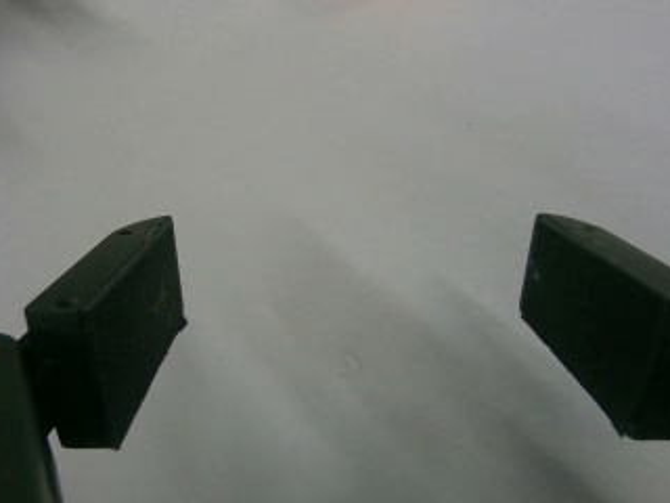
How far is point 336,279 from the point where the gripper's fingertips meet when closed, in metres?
0.03

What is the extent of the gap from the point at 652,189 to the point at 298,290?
0.11m

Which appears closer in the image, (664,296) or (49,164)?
(664,296)

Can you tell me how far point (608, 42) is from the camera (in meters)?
0.16

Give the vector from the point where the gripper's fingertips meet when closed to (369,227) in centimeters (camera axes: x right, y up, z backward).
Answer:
(0.6, 1.4, -3.1)

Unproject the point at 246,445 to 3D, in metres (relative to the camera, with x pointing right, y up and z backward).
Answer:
(-0.023, -0.051, -0.118)

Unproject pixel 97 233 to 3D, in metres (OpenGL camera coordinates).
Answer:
(-0.086, 0.006, -0.161)

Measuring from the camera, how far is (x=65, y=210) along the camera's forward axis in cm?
16.9

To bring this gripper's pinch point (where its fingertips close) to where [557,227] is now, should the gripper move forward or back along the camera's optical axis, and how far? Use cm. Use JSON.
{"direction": "back", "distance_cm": 3.0}

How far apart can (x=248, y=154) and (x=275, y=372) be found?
0.268 ft

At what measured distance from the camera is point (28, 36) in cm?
23.4

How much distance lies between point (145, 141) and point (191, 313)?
0.08 metres

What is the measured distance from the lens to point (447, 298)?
5.06 inches

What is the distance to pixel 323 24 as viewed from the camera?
0.19 m

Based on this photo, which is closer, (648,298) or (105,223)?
(648,298)

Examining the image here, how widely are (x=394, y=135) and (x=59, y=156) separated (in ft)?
0.45

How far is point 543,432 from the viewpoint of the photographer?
0.11m

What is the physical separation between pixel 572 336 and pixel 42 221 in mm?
178

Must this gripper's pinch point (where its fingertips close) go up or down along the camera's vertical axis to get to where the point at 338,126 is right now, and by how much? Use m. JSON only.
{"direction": "up", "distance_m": 0.052}

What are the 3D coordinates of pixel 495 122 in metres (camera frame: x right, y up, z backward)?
(0.054, 0.043, -0.154)

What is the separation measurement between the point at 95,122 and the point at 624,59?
0.20 metres

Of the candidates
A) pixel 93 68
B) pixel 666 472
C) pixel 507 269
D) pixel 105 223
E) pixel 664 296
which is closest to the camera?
pixel 664 296

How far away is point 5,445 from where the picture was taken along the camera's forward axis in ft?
0.17

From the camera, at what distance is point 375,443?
4.48 inches

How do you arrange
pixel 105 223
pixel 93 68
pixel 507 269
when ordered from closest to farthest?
1. pixel 507 269
2. pixel 105 223
3. pixel 93 68

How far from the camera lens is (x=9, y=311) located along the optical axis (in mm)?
151

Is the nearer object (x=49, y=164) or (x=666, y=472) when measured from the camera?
(x=666, y=472)
